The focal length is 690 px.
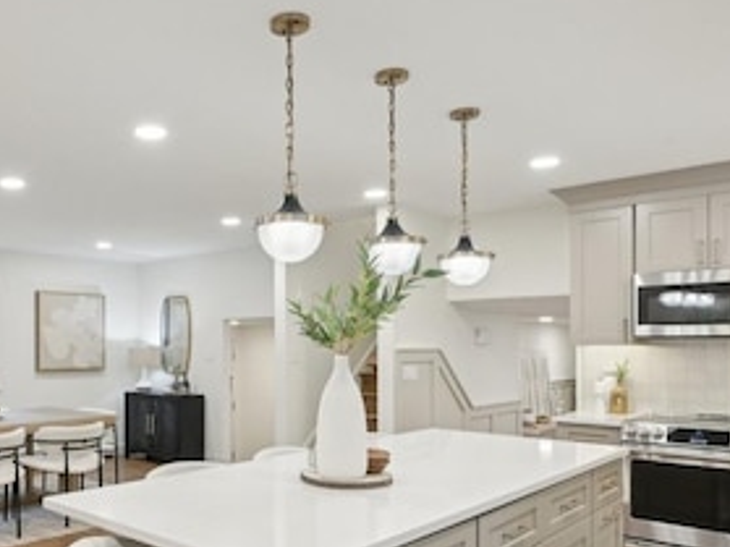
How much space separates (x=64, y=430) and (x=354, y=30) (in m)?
3.78

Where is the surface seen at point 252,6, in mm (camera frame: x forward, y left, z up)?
(2339, 391, 857)

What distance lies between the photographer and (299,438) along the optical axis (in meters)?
6.41

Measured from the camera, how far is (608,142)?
4.26 meters

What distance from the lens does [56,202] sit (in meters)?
4.92

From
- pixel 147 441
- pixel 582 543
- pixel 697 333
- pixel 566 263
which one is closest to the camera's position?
pixel 582 543

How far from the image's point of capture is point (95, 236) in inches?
254

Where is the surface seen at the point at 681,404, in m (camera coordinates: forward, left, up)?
(5.20, -2.01, -0.91)

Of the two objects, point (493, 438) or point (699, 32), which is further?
point (493, 438)

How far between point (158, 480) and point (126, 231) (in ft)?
14.1

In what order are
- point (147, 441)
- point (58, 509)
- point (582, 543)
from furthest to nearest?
point (147, 441) > point (582, 543) > point (58, 509)

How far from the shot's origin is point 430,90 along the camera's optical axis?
3242 mm

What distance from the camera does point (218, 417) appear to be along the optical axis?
300 inches

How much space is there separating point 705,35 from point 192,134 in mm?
2166

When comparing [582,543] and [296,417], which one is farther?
[296,417]

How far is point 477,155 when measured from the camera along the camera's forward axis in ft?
14.2

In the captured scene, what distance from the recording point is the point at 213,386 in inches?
304

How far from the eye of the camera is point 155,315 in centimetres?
843

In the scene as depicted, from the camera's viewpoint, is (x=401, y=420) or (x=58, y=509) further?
(x=401, y=420)

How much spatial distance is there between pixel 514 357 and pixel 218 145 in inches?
166

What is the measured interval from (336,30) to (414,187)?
8.39 ft

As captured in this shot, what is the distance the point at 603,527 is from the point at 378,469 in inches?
51.0

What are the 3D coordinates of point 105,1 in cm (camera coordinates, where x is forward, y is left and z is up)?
(220, 84, 87)
